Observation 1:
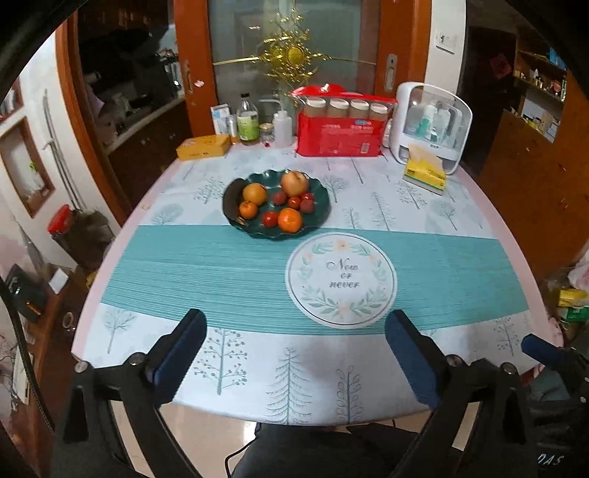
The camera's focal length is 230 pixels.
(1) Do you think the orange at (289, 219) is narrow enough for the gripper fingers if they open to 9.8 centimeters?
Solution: yep
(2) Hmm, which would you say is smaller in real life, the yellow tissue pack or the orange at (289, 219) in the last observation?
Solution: orange
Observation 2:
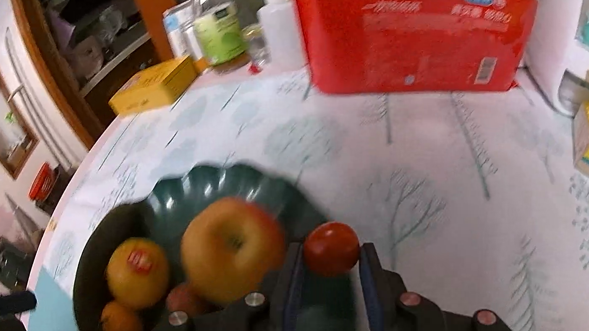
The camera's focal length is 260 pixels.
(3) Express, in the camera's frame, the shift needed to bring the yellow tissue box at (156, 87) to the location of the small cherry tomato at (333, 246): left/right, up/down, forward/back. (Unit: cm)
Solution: right: 29 / down: 19 / back: 22
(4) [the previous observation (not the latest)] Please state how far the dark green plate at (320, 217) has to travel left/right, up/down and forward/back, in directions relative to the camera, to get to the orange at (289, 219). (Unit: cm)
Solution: left: 6 / down: 1 / back: 3
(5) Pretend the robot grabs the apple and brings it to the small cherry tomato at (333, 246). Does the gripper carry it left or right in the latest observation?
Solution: right
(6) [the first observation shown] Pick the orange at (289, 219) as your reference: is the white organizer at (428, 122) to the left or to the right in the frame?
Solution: right
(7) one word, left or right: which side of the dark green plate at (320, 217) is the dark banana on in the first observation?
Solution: left
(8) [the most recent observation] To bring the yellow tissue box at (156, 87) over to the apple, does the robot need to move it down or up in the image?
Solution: down
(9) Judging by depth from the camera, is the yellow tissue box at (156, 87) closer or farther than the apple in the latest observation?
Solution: farther
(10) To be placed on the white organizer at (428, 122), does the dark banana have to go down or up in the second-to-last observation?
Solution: up
